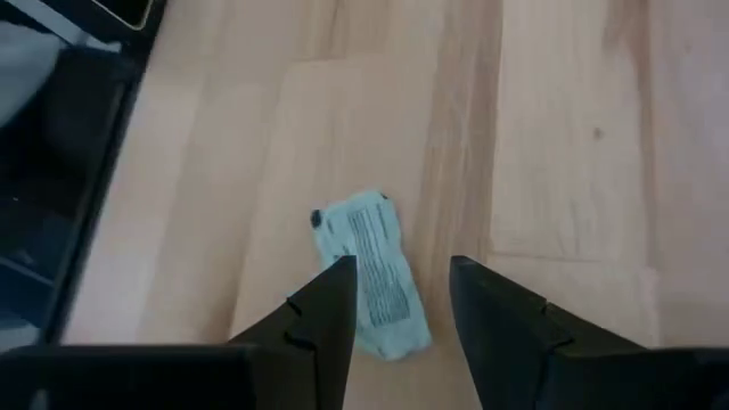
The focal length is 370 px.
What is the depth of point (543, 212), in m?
0.118
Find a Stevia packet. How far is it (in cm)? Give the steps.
Pixel: (373, 270)
Endpoints: (346, 199), (392, 360)
Span in pixels = √((392 - 346)² + (360 - 199)²) = 167 px
Actual span ≈ 5.9 cm
Distance from the camera = focal length × actual span / span in pixels = 370 × 5.9 / 167 = 13.1 cm
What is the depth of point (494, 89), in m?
0.134
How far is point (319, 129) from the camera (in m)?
0.153
